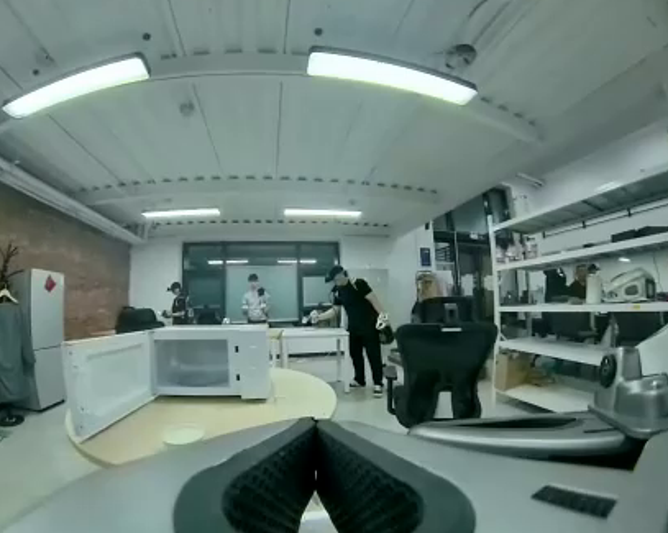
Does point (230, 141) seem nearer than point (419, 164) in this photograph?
Yes

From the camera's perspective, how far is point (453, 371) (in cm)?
113.6

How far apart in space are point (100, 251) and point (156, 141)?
8.485 ft

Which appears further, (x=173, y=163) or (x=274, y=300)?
(x=274, y=300)

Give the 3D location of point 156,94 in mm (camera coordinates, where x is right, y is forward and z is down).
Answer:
(-1454, 1611, -1529)

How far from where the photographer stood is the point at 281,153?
9.253ft

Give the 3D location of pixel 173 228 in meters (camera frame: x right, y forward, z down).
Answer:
(-3.215, 4.417, -0.835)

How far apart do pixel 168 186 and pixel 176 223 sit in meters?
1.694

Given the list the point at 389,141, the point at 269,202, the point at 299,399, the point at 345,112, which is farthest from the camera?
the point at 269,202

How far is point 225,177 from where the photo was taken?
3.176 metres

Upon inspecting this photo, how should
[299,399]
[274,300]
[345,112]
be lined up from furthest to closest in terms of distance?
1. [274,300]
2. [345,112]
3. [299,399]

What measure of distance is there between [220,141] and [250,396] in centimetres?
267.6

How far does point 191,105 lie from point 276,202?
235.5cm

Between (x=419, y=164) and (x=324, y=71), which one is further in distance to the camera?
(x=419, y=164)

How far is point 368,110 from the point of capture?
221.3 centimetres

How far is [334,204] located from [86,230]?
4217 mm

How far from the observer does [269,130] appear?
7.872ft

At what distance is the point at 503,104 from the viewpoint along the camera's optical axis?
194.8 centimetres

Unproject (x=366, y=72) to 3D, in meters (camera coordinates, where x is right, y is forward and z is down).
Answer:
(0.224, 1.380, -1.224)

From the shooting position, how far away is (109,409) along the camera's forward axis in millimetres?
452

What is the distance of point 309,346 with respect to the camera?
4.865 meters

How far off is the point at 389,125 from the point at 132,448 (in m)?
2.985

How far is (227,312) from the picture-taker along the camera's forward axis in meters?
4.632
